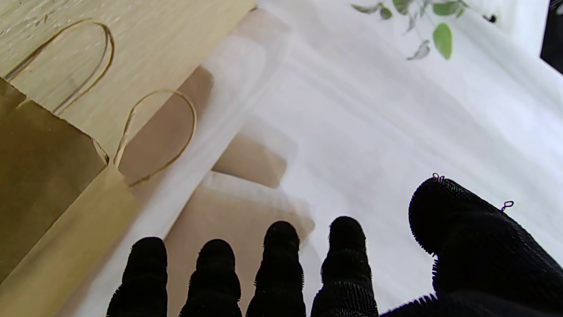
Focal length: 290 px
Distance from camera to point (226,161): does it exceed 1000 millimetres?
no

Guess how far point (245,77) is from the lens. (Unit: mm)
649 millimetres

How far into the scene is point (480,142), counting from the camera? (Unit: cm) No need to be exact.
79 centimetres

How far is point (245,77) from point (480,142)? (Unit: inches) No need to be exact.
25 inches

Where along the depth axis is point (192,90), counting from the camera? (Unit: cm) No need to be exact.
60 centimetres

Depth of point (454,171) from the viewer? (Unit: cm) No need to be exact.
74 centimetres

